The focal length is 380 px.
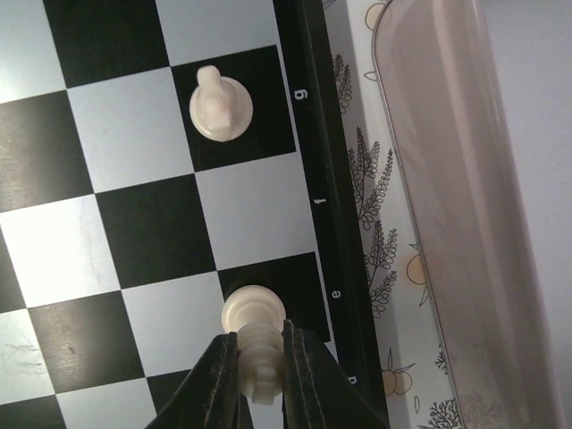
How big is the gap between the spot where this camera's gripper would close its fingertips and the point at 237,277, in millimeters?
33

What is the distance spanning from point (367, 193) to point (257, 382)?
87mm

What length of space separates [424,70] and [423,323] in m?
0.093

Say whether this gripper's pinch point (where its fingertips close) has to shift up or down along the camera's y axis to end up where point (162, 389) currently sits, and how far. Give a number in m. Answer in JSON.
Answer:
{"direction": "down", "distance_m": 0.024}

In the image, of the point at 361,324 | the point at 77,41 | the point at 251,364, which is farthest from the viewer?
the point at 361,324

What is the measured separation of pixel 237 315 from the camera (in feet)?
0.380

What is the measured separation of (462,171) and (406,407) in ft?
0.343

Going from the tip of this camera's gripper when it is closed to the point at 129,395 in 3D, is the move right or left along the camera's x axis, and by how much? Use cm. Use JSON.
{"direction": "left", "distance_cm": 4.8}

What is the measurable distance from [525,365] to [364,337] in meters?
0.046

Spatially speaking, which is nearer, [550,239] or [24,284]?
[24,284]

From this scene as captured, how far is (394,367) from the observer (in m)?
0.151

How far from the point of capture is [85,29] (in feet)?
0.349

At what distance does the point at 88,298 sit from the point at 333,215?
83 mm

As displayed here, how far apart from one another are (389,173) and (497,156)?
54 millimetres

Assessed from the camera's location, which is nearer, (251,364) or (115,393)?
(251,364)

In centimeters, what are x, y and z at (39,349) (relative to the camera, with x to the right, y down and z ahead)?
(-8.2, 4.5, 12.0)

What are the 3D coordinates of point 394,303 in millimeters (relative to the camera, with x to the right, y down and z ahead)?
(40, 33, 146)

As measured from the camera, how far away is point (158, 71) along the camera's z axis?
0.360 ft

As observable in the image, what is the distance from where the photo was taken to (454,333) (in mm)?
145

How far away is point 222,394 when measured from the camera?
61 millimetres

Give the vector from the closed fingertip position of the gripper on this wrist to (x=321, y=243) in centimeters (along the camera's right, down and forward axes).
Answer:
(1.6, -2.6, 2.7)

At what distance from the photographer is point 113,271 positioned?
118 millimetres

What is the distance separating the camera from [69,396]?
124 mm

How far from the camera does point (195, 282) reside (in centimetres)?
12.1

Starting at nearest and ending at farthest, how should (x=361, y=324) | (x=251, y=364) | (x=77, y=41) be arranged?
1. (x=251, y=364)
2. (x=77, y=41)
3. (x=361, y=324)

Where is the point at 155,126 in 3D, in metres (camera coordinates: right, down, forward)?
(-0.039, -0.026, 0.112)

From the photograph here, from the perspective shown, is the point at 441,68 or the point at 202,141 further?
the point at 202,141
